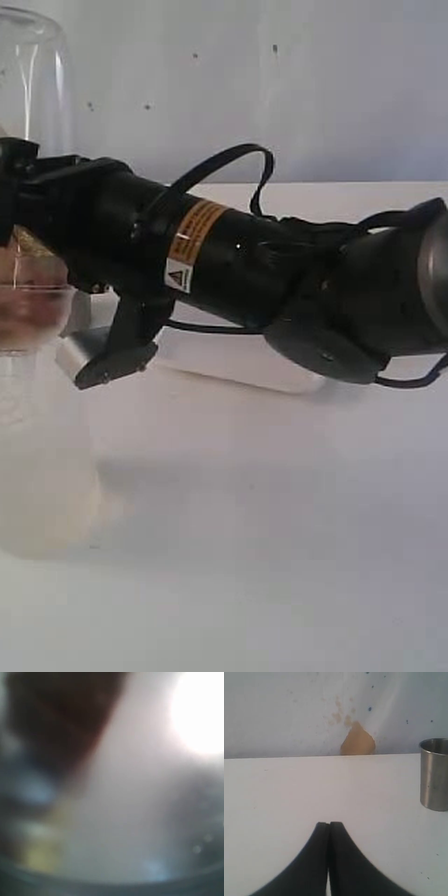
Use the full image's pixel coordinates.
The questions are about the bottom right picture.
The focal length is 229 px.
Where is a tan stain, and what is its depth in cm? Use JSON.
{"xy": [357, 742], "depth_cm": 78.6}
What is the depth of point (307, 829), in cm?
42.5
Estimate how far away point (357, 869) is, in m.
0.074
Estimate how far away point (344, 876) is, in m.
0.070
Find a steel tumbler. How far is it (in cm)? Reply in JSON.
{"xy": [444, 774], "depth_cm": 39.7}
